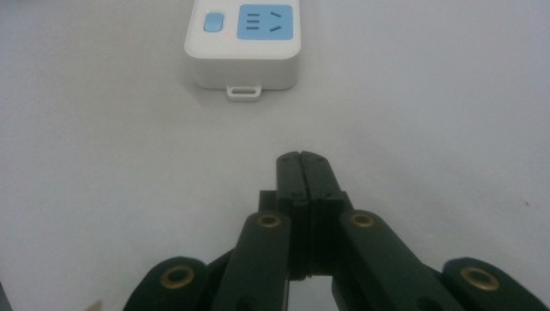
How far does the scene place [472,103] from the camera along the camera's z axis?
0.186 m

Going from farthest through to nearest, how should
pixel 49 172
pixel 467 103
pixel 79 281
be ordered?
1. pixel 467 103
2. pixel 49 172
3. pixel 79 281

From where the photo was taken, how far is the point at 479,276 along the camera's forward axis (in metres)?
0.056

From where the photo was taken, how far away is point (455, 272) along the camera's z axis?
0.056m

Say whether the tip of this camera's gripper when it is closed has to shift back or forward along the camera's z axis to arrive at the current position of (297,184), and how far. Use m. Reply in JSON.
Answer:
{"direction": "back", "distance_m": 0.022}

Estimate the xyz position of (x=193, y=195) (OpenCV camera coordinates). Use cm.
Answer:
(-4.4, 2.2, 15.3)

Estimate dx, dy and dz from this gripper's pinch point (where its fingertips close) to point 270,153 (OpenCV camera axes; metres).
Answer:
(-0.011, -0.008, 0.053)

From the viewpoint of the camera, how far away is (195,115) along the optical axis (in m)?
0.177

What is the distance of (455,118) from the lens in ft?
0.589

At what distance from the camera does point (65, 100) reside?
7.16 inches

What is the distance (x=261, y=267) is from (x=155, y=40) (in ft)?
0.677

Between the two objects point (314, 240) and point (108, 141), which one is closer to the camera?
point (314, 240)

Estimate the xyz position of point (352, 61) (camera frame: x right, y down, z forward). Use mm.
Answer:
(56, -67, 202)

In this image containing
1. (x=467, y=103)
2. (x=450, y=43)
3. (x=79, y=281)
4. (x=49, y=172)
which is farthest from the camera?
(x=450, y=43)

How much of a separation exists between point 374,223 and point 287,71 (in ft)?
0.405

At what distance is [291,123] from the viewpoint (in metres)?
0.176

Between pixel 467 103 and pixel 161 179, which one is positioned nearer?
pixel 161 179

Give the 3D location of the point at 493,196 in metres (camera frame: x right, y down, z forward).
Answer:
(0.121, 0.023, 0.155)

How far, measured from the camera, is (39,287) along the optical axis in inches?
5.12

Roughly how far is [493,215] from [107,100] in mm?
238

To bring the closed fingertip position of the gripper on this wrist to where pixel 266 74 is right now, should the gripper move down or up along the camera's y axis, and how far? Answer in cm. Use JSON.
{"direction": "up", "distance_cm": 5.6}

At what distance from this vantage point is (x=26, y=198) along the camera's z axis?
0.150 meters

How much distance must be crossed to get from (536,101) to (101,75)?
294mm

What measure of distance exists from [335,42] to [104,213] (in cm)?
18.9

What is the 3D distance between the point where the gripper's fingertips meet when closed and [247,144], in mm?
62

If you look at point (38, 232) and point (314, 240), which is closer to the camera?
point (314, 240)

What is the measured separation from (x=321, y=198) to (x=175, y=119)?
12.5cm
